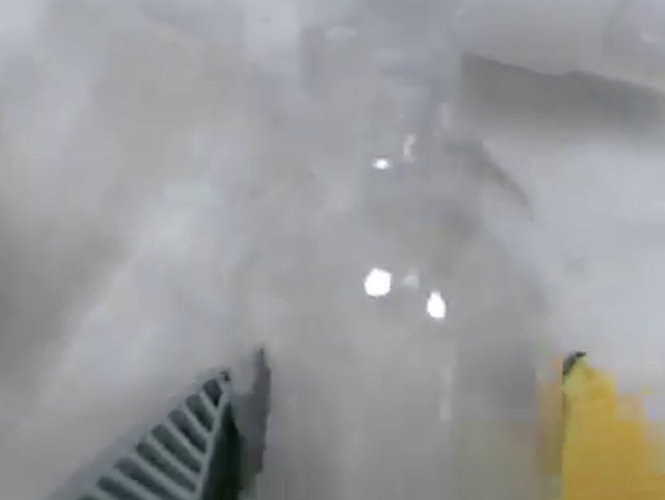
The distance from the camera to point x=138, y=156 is twelve centimetres.
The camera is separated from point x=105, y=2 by twelve centimetres.
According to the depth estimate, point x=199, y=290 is fourteen centimetres from the camera.
